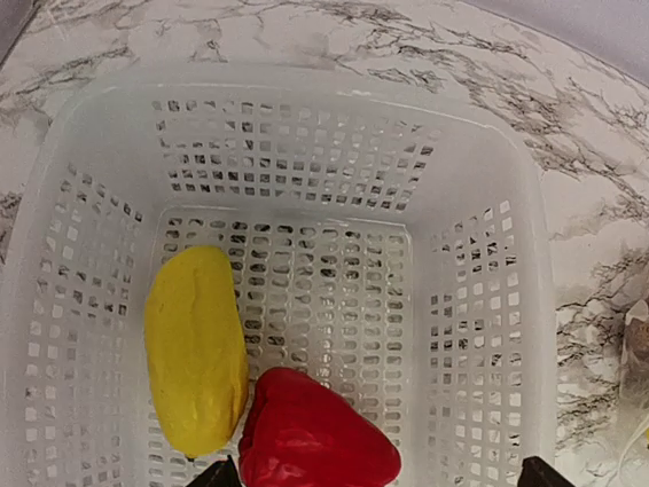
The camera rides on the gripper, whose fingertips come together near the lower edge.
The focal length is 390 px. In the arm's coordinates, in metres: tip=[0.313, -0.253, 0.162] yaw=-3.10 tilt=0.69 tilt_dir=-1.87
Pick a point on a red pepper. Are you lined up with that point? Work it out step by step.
Red pepper: pixel (312, 457)
Going straight down, the gripper lands at: (330, 430)
Error right in the picture ≈ -0.010 m
Error up in the picture ≈ -0.014 m
Picture right, in the arm's axes = (cos(yaw), sin(yaw)) = (cos(-3.10), sin(-3.10)) = (-0.999, -0.042)
Picture up, in the arm's axes = (-sin(yaw), cos(yaw)) = (0.042, -0.999)
Move = error right × picture right + error up × picture up = -0.010 × (-0.999, -0.042) + (-0.014) × (0.042, -0.999) = (0.009, 0.014) m
Goal = tip + move = (0.313, -0.253) + (0.009, 0.014) = (0.322, -0.239) m
Length of the move = √(0.009² + 0.014²) = 0.017 m
Lined up (within 0.02 m)? 0.017 < 0.02, so yes
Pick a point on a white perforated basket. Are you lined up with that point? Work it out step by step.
White perforated basket: pixel (373, 209)
Going straight down, the gripper lands at: (330, 430)
Error right in the picture ≈ 0.037 m
Error up in the picture ≈ 0.138 m
Picture right, in the arm's axes = (cos(yaw), sin(yaw)) = (cos(-3.10), sin(-3.10)) = (-0.999, -0.042)
Picture up, in the arm's axes = (-sin(yaw), cos(yaw)) = (0.042, -0.999)
Move = error right × picture right + error up × picture up = 0.037 × (-0.999, -0.042) + 0.138 × (0.042, -0.999) = (-0.031, -0.139) m
Goal = tip + move = (0.313, -0.253) + (-0.031, -0.139) = (0.282, -0.392) m
Length of the move = √((-0.031)² + (-0.139)²) = 0.142 m
Lined up (within 0.02 m)? 0.142 ≥ 0.02, so no
